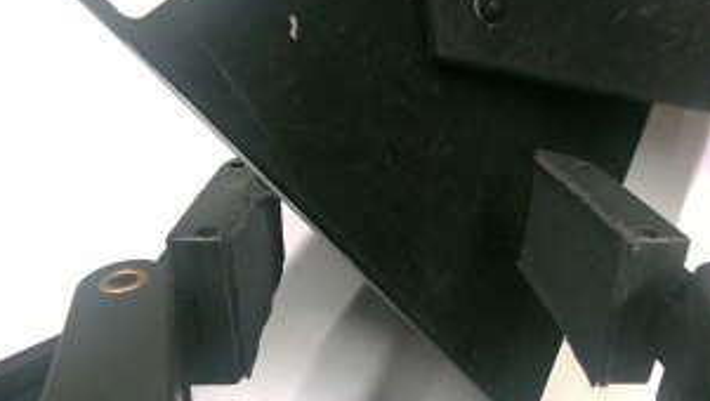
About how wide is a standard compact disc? A standard compact disc is 12 centimetres across.
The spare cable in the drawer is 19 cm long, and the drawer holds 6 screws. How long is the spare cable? 19 cm
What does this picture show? It shows a close view of a robot gripper's two dark fingers in front of a large flat black piece against a pale background.
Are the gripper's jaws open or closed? Open, spread apart
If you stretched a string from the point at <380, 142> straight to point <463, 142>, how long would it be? Approximately 2.1 cm.
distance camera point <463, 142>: Approximately 11.6 cm.
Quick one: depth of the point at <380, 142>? Approximately 10.9 cm.
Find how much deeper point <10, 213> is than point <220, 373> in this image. Approximately 5.9 cm.
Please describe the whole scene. Two dark gripper fingers with worn pads reach in from the left and right sides. Between and behind them is a large flat black piece with a straight slanted edge, and another dark part with a round fastener or hole sits at the upper right. The background is mostly white and pale grey.
